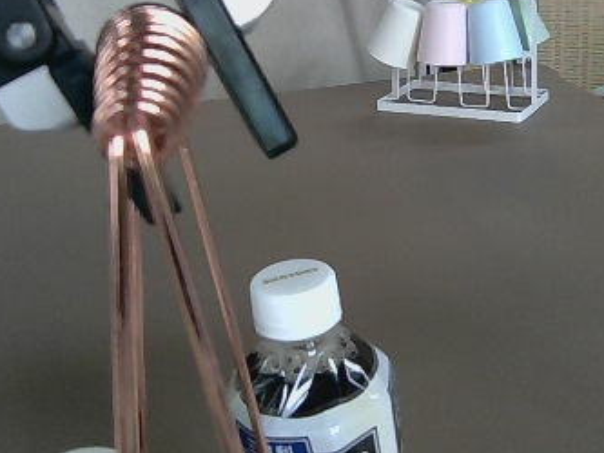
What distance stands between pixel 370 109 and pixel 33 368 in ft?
2.377

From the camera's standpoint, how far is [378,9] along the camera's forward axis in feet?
6.407

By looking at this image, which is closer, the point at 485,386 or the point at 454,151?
the point at 485,386

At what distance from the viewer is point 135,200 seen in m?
0.156

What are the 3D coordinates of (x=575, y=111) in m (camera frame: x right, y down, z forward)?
(0.388, -0.163, 1.160)

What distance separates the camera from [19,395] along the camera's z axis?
641mm

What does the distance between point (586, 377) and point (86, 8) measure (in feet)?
5.335

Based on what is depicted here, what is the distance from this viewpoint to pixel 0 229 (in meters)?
0.947

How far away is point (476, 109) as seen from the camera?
1.188 meters

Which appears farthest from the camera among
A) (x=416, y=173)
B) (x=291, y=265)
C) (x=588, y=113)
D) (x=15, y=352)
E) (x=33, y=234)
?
(x=588, y=113)

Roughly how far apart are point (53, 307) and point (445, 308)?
345 mm

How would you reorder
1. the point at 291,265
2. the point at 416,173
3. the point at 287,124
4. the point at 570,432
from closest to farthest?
1. the point at 287,124
2. the point at 291,265
3. the point at 570,432
4. the point at 416,173

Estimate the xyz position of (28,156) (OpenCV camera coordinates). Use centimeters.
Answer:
(-37.9, -9.8, 118.8)

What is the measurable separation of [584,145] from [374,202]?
0.304 meters

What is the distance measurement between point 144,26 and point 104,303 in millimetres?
637

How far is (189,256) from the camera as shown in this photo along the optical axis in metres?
0.834

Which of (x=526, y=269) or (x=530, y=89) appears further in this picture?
(x=530, y=89)

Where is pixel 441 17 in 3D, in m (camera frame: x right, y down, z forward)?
(0.193, -0.290, 1.132)

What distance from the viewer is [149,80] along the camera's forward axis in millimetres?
147

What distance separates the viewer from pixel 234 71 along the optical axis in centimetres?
16.4

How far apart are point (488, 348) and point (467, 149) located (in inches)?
18.42

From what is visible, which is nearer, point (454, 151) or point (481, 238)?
point (481, 238)

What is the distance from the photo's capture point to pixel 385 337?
66.2cm
